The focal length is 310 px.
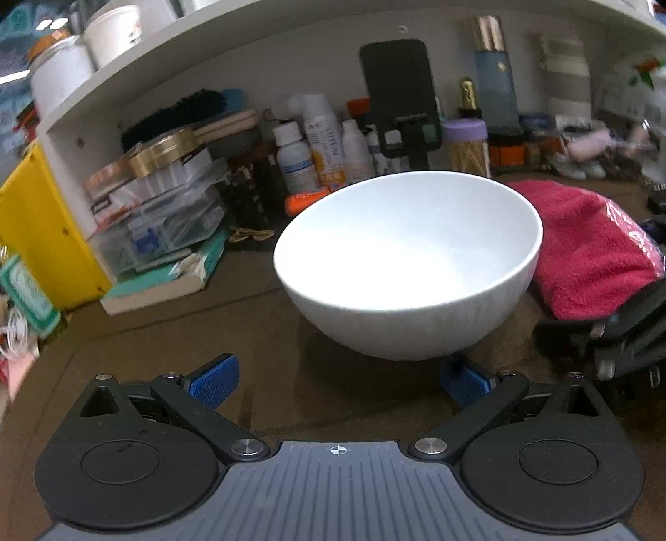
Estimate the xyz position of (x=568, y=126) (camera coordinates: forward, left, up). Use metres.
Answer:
(0.288, -0.297, 0.206)

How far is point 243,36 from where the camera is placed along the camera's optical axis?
0.881ft

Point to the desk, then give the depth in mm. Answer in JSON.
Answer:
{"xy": [270, 333], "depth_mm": 204}

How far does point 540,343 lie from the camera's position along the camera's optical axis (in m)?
0.145

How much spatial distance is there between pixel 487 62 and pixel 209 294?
43.7 cm

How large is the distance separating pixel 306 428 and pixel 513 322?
0.129 m

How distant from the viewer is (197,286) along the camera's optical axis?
0.264 metres

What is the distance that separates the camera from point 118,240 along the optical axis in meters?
0.273

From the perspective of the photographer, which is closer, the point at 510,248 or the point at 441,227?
the point at 510,248

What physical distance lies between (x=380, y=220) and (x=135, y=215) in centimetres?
24.7

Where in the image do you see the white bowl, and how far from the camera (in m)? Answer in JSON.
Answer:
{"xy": [409, 266], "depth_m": 0.175}

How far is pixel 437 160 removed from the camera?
1.011 ft

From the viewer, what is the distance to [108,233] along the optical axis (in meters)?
0.267

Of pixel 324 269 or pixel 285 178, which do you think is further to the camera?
pixel 285 178

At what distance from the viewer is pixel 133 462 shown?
0.154 feet

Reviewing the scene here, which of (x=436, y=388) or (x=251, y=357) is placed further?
(x=251, y=357)

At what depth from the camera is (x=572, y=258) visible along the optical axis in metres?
0.145

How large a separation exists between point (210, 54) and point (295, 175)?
0.683 feet

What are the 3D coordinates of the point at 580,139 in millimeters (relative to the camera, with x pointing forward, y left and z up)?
(252, -275, 166)
